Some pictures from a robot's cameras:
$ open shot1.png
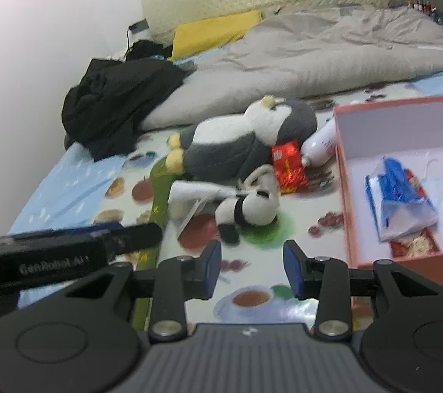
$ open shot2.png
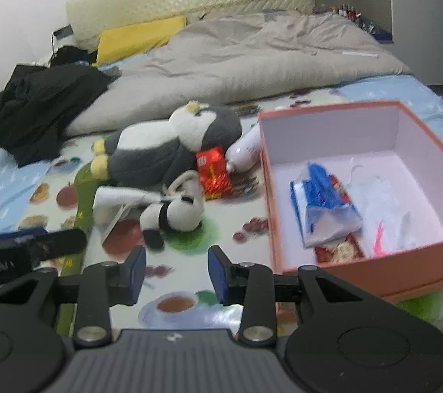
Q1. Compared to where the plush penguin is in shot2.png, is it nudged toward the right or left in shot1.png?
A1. Right

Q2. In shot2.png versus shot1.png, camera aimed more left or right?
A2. Right

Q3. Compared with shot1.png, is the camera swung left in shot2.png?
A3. No

